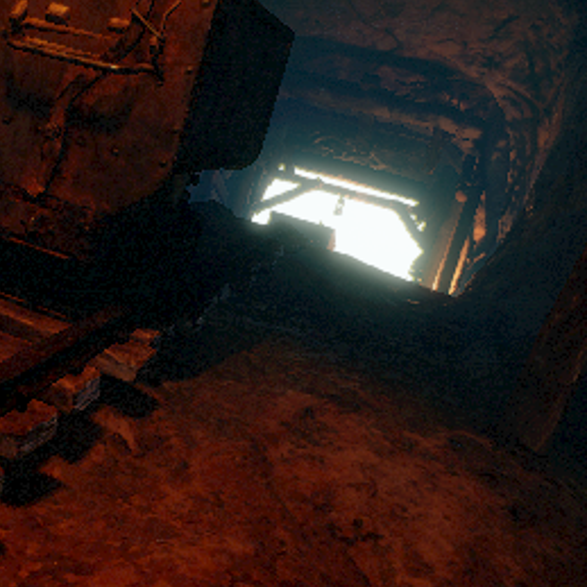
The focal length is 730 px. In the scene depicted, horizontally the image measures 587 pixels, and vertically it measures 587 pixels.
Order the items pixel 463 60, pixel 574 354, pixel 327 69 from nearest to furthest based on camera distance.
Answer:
pixel 574 354, pixel 463 60, pixel 327 69

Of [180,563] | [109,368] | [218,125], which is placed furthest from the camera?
[218,125]

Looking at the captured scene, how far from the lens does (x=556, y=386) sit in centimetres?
392

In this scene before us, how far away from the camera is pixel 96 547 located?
208 cm

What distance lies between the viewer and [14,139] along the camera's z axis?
2.81 meters

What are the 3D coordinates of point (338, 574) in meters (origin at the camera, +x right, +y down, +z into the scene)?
(0.13, 0.91, 2.41)

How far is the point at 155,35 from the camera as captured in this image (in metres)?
2.57

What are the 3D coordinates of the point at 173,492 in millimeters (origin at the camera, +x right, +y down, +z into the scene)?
(-443, 724, 2572)

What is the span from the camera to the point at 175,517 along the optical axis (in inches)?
93.9

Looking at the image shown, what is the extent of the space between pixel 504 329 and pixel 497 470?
145 inches

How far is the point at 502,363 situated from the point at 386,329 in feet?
2.91

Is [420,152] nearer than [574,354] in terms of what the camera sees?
No

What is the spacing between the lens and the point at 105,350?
9.29 ft

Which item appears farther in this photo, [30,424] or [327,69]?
[327,69]

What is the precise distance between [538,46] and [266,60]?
7975mm

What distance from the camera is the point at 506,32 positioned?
1079cm

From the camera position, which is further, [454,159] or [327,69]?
[454,159]

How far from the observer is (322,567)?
240 centimetres

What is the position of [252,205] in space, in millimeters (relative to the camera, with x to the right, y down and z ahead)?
(-1146, -2167, 18294)

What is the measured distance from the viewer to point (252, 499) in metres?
2.63

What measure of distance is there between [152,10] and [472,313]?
517cm

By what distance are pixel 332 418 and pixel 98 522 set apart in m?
1.40

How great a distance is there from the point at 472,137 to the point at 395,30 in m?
2.12
